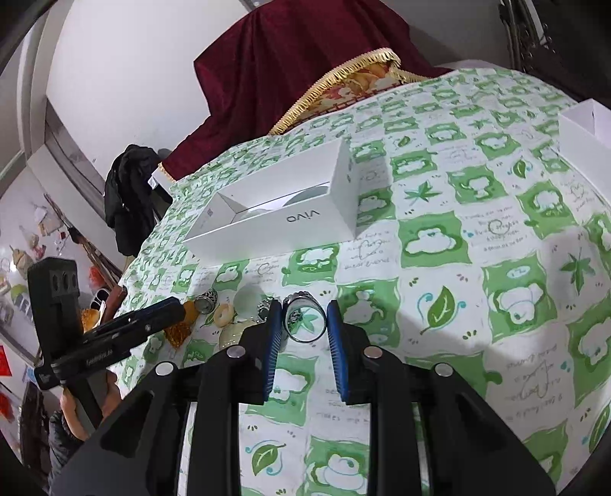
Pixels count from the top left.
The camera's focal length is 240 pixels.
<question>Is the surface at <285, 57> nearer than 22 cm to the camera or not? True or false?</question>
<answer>False</answer>
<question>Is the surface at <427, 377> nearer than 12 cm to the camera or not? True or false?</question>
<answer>True</answer>
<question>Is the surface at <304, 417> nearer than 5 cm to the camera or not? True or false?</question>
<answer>False</answer>
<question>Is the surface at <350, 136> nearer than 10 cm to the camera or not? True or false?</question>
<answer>False</answer>
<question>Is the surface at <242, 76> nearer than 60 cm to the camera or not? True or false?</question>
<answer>True</answer>
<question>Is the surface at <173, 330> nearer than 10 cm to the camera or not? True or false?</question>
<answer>False</answer>
